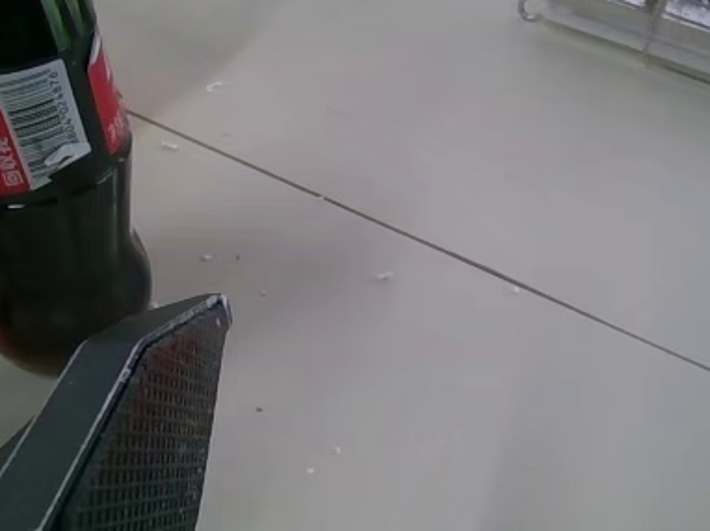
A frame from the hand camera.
If I'm looking through this camera, how far away is pixel (565, 431)? Use a full sentence. Answer: Seen from the camera, pixel (565, 431) lies at a depth of 257 millimeters.
If I'm looking through this camera, how far away is pixel (21, 210)? Use a full sentence. Answer: Seen from the camera, pixel (21, 210) lies at a depth of 196 millimeters.
If I'm looking through this camera, how far away is pixel (454, 290)? Use a full sentence. Answer: Seen from the camera, pixel (454, 290) lies at a depth of 300 millimeters.
If I'm looking through this camera, how far away is pixel (662, 91)? Use a full sentence. Answer: Seen from the camera, pixel (662, 91) lies at a depth of 450 millimeters.
If I'm looking through this camera, how far away is pixel (184, 145)? Use a full sentence. Answer: Seen from the camera, pixel (184, 145) lies at a depth of 340 millimeters.
If I'm looking through this camera, how far away is pixel (86, 401)? Use a full sentence. Answer: Seen from the camera, pixel (86, 401) lies at a depth of 69 millimeters.
